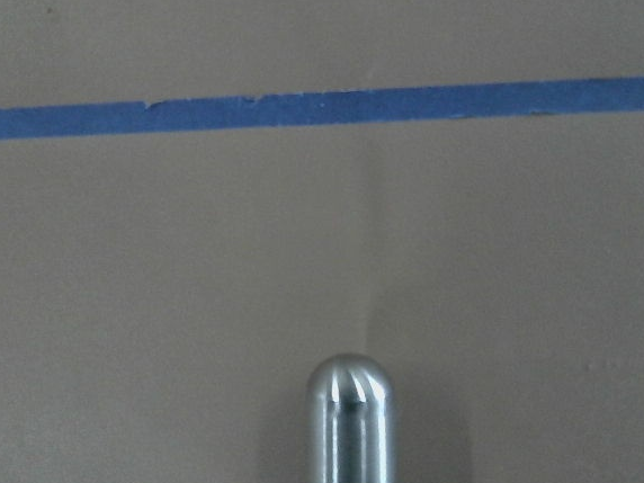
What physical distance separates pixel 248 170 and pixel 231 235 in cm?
2.1

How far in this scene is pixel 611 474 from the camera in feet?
0.551

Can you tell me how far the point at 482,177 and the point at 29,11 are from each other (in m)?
0.149

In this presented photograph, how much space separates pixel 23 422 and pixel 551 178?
19.0 centimetres

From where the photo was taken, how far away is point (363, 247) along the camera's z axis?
0.164m

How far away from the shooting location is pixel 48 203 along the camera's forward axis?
16.8cm

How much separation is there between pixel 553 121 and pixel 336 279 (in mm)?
81

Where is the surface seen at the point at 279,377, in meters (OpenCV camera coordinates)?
(-0.014, 0.044, 0.168)

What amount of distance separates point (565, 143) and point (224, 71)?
0.347ft

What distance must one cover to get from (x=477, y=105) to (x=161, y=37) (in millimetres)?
99

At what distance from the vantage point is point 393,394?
167mm

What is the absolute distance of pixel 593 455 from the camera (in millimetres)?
168

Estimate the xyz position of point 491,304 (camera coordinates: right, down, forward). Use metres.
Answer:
(0.053, 0.020, 0.164)

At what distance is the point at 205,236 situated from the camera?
0.166m

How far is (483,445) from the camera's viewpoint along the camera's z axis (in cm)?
16.9

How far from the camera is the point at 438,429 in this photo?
0.169 metres

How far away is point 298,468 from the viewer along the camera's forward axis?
169mm

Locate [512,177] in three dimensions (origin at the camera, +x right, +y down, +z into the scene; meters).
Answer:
(0.058, -0.020, 0.161)
